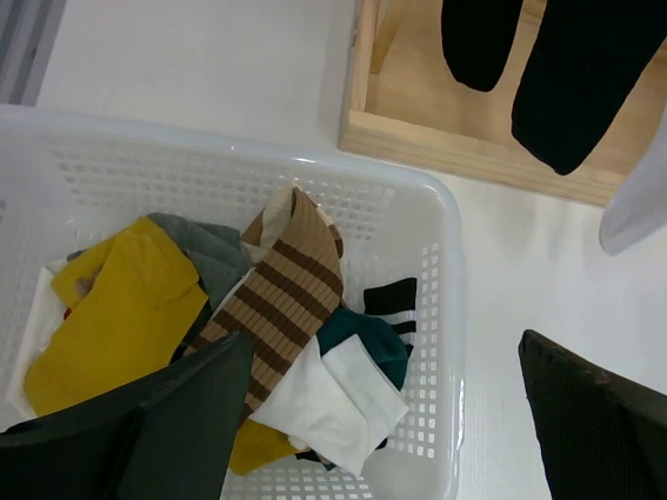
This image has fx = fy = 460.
Input: Which direction, right or left, gets the sock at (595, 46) over to the basket at (78, 177)?
(A) right
(B) left
Output: B
Input: Going by the picture alone, is the basket at (78, 177) up or down from the sock? Pick one.
(A) up
(B) down
Output: B
